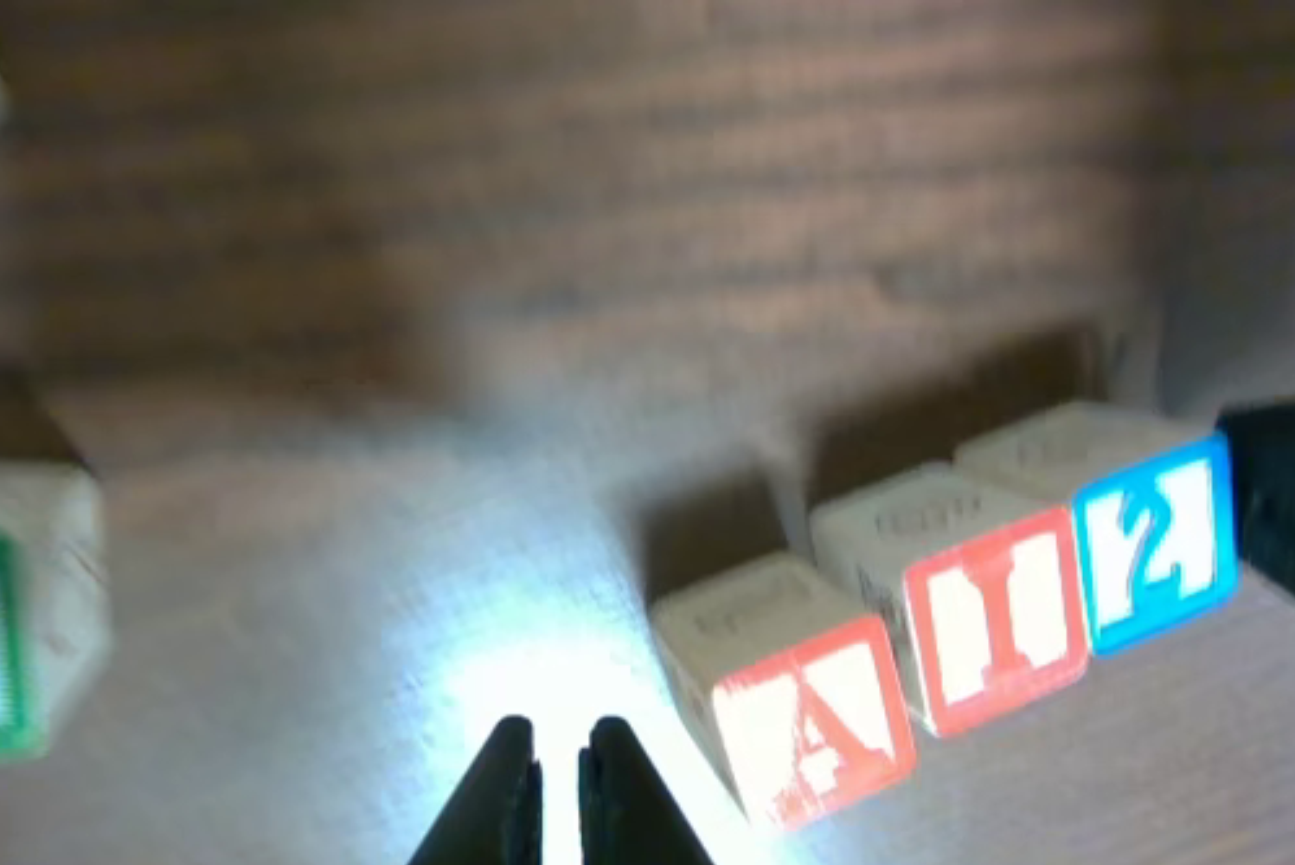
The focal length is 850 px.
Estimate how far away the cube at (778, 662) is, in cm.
13.5
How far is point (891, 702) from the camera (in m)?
0.131
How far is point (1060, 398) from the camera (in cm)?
16.0
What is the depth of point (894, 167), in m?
0.142
